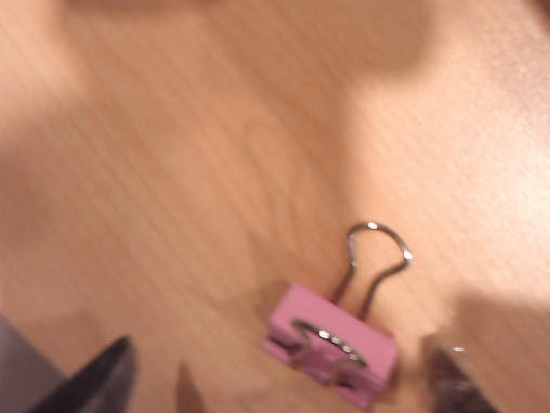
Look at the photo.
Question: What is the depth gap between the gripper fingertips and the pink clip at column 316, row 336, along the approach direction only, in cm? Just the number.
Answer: 0.6

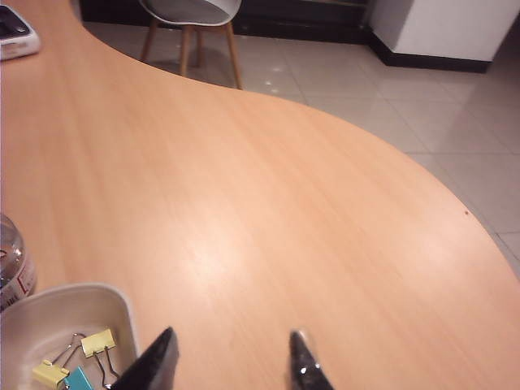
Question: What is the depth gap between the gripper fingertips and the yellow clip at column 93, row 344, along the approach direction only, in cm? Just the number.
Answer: 14.8

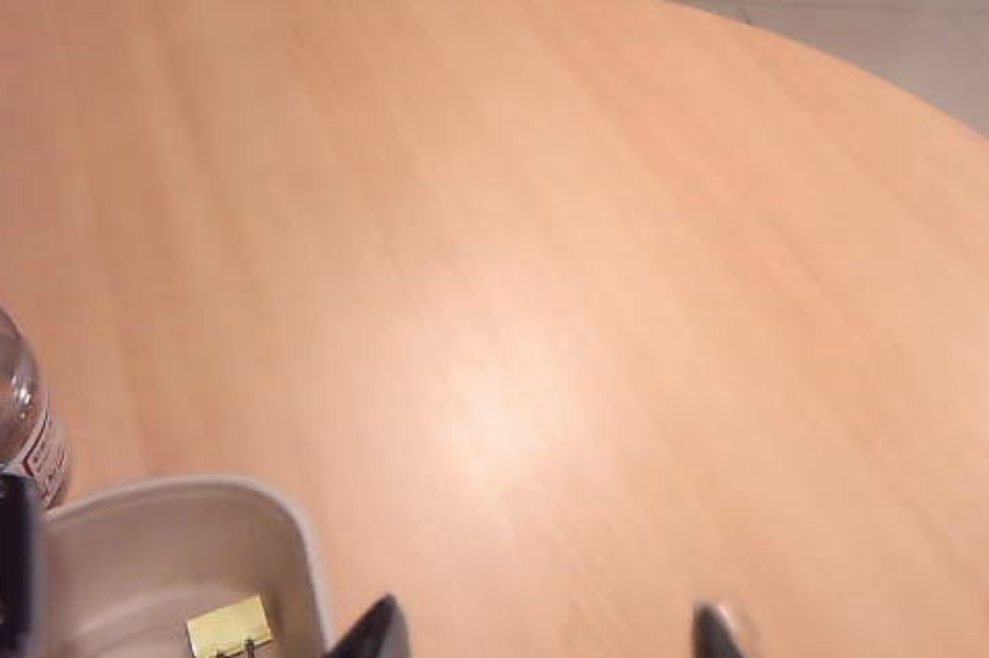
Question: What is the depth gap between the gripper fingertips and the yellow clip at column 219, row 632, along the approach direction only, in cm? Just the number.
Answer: 14.9

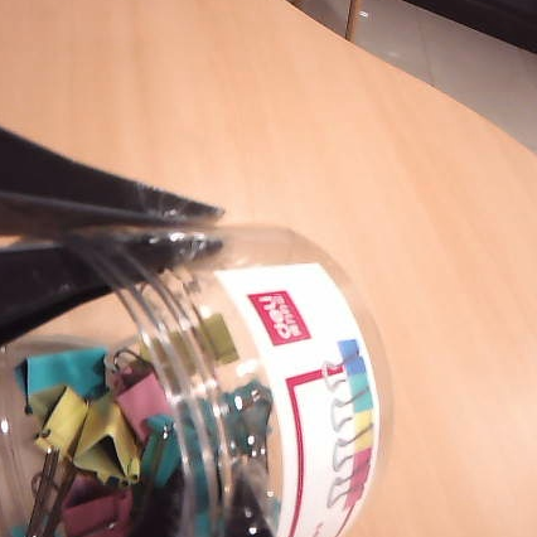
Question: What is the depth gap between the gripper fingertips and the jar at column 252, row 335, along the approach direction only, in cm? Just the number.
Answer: 6.0

